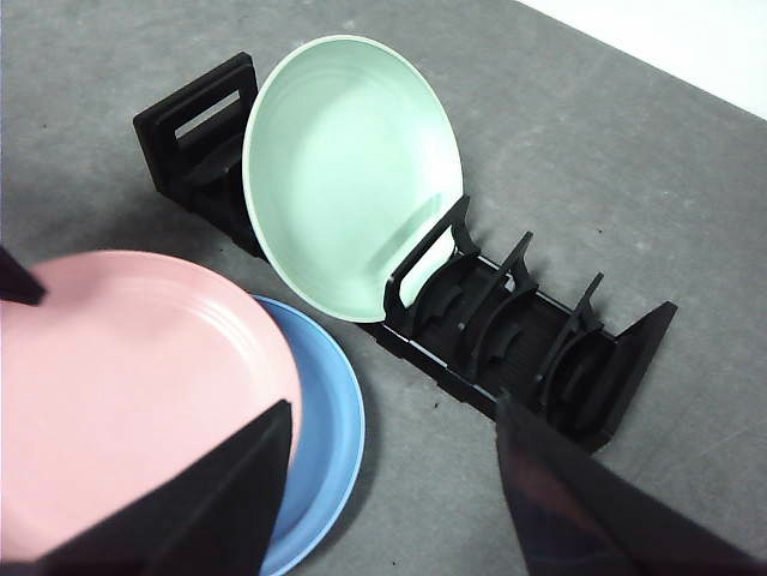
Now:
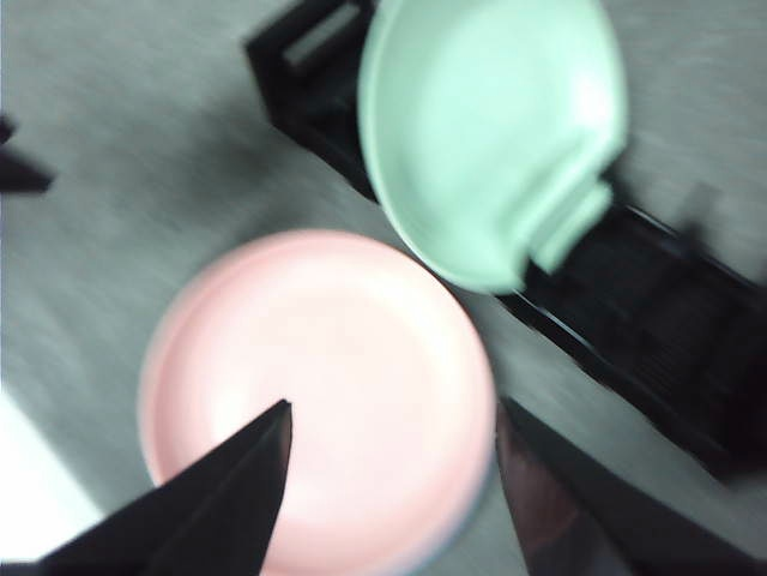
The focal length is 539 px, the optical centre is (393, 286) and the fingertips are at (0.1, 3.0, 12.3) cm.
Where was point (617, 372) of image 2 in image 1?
[466, 383]
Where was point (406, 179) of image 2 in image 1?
[287, 232]
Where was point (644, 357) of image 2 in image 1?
[487, 370]
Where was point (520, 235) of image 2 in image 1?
[386, 277]
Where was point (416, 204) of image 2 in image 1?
[296, 253]
